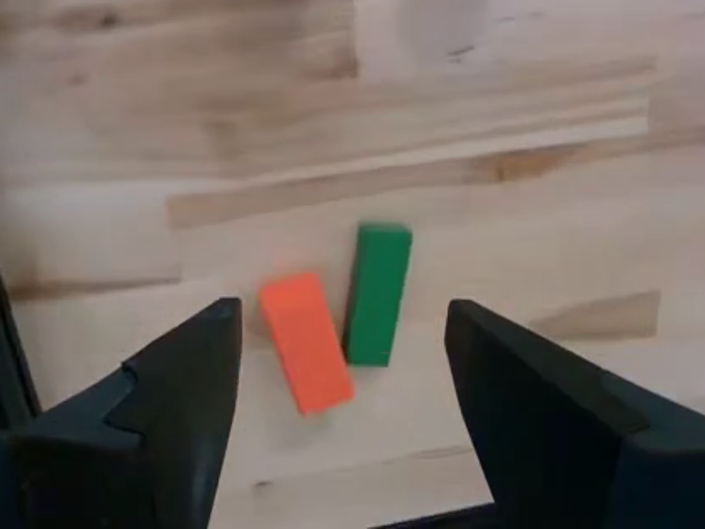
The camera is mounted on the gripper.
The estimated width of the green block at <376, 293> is 27 mm.
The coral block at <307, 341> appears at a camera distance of 263 mm.
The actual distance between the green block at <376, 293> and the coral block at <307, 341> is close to 43 mm.
